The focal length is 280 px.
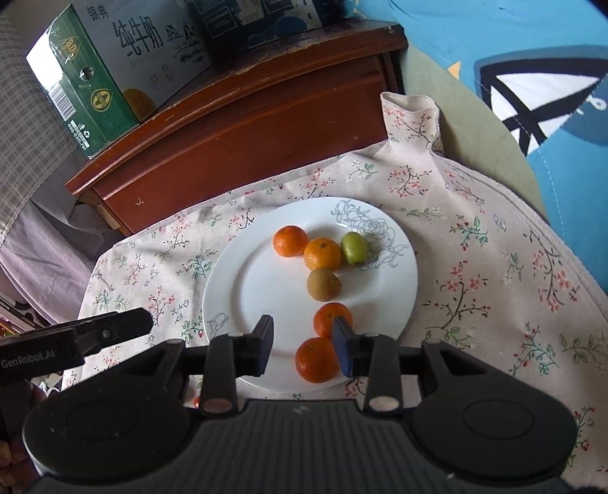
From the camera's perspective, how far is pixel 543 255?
12.6 cm

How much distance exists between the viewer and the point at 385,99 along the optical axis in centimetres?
23.9

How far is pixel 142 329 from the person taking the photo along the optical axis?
16.3 cm

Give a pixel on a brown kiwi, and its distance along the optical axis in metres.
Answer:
(323,284), 0.228 metres

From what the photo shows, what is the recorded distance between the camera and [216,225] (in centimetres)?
35.3

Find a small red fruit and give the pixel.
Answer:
[195,401]

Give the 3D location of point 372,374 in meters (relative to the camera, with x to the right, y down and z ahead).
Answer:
(0.020, 0.032, 0.071)

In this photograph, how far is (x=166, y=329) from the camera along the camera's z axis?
0.288m

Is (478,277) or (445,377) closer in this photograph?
(445,377)

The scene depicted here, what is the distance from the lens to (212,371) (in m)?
0.072

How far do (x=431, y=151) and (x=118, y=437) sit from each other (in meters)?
0.248

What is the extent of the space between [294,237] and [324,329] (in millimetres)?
99

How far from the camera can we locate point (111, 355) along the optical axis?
0.966 ft

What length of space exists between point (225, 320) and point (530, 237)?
10.16 inches

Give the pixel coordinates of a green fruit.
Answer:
[353, 247]

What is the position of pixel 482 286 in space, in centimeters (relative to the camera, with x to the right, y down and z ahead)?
(15.3, 2.5, 20.1)

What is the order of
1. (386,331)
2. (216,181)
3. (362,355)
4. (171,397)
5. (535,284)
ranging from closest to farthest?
(171,397)
(362,355)
(535,284)
(386,331)
(216,181)

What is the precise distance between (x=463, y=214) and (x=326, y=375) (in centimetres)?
20.0

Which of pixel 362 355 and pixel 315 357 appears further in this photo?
pixel 315 357

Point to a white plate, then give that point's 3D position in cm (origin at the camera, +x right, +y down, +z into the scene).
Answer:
[243,288], at (-5.7, 3.3, 28.1)

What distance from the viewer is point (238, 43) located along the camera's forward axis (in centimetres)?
40.9
